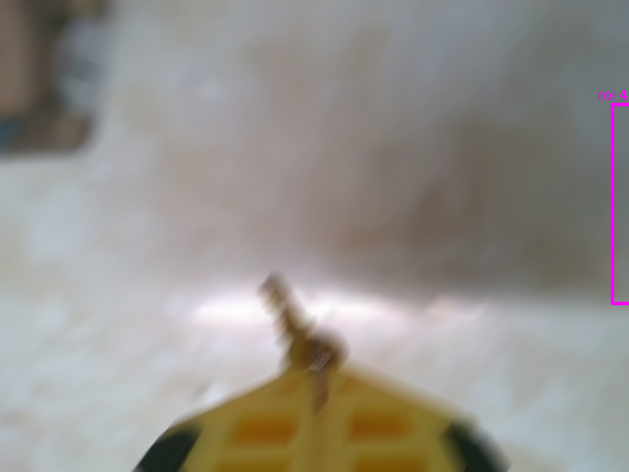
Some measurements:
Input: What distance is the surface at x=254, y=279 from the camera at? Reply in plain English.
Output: The range from the camera to the surface at x=254, y=279 is 0.13 meters.
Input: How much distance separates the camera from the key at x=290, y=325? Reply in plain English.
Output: The camera is separated from the key at x=290, y=325 by 0.13 meters.
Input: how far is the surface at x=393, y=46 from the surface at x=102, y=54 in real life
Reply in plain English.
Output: The vector from the surface at x=102, y=54 to the surface at x=393, y=46 has a length of 0.09 meters.
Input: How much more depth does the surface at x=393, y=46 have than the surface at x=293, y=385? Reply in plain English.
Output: The front-to-back separation from the surface at x=293, y=385 back to the surface at x=393, y=46 is 0.02 meters.
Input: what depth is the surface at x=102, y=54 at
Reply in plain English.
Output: The photo places the surface at x=102, y=54 at a depth of 0.12 meters.
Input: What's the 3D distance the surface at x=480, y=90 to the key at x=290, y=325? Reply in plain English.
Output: The vector from the surface at x=480, y=90 to the key at x=290, y=325 has a length of 0.09 meters.
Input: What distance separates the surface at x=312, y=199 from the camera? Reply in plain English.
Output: The range from the camera to the surface at x=312, y=199 is 0.12 meters.
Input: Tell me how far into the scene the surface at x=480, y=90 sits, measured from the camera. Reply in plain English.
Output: Measured from the camera, the surface at x=480, y=90 is 0.10 meters away.
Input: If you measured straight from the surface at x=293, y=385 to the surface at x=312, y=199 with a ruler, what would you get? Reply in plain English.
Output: The distance of the surface at x=293, y=385 from the surface at x=312, y=199 is about 0.06 meters.
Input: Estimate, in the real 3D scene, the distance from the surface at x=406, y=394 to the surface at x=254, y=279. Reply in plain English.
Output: In the real scene, the surface at x=406, y=394 and the surface at x=254, y=279 are separated by 0.07 meters, point to point.
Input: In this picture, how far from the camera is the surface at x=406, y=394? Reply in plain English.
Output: From where the picture was taken, the surface at x=406, y=394 is about 0.08 meters away.
